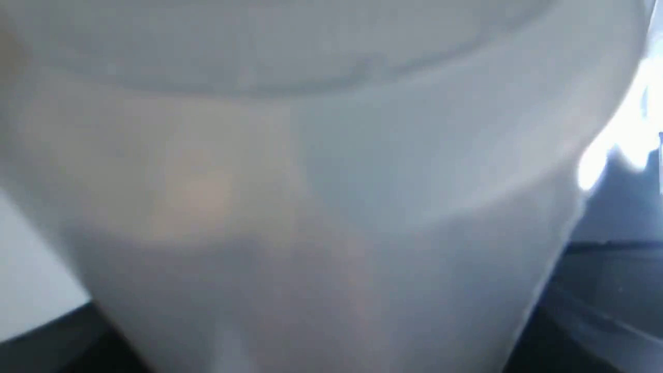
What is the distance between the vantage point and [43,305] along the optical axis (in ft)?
0.884

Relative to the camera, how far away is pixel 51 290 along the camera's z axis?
275mm
